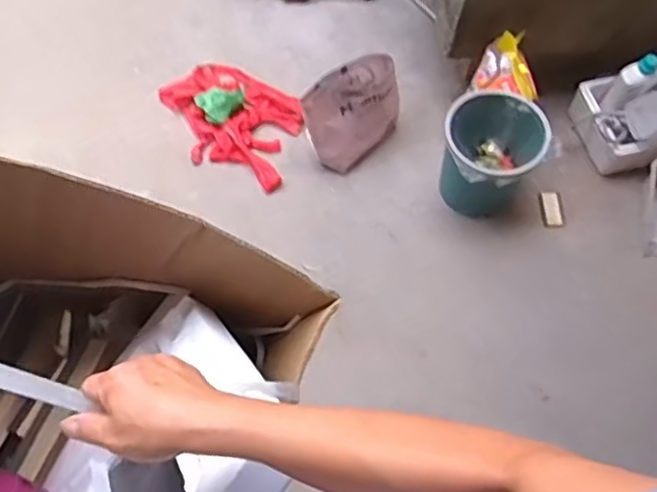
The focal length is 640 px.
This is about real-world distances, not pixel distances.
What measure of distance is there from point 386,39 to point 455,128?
63.0 cm

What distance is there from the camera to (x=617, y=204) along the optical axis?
5.834 feet

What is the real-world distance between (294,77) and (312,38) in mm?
166

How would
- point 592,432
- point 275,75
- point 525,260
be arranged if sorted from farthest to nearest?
point 275,75 > point 525,260 > point 592,432

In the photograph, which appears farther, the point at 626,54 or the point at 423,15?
the point at 423,15

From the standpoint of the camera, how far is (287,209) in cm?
171.3

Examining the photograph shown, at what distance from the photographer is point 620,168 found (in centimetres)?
179.7

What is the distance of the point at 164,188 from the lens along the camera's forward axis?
1748mm

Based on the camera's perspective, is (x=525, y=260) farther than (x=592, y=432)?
Yes

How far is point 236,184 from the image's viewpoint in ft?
5.729

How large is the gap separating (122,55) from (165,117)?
0.298m

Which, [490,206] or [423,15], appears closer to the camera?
[490,206]

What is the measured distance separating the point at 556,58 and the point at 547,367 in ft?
2.803

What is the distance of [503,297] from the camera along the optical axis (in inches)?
65.72

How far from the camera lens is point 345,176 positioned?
179.4 cm

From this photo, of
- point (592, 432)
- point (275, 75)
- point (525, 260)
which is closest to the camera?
point (592, 432)

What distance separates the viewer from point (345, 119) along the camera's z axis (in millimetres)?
1675

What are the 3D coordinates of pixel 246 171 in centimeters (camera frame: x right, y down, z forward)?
(-22.5, -20.2, 175.9)

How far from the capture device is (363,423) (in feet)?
1.353

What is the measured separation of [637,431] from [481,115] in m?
0.858

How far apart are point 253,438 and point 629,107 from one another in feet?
5.304

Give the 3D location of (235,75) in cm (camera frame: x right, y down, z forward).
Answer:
(-27.4, -50.2, 190.1)

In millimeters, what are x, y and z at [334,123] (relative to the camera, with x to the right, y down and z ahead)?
(16, -319, 1682)
